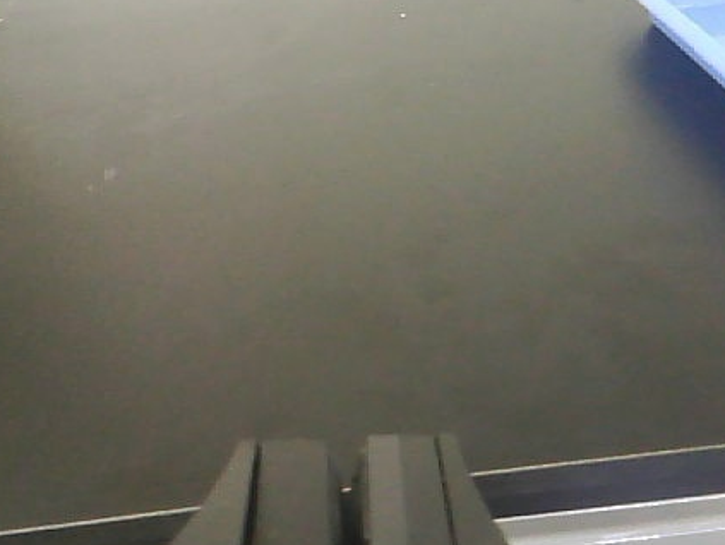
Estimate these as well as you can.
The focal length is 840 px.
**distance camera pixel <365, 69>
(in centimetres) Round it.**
55 cm.

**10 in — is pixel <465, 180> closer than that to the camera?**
No.

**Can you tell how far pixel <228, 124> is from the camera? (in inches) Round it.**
20 in.

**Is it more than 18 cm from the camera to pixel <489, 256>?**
Yes.

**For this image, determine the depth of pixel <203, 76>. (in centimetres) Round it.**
58 cm.

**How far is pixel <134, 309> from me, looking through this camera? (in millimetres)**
371 mm.

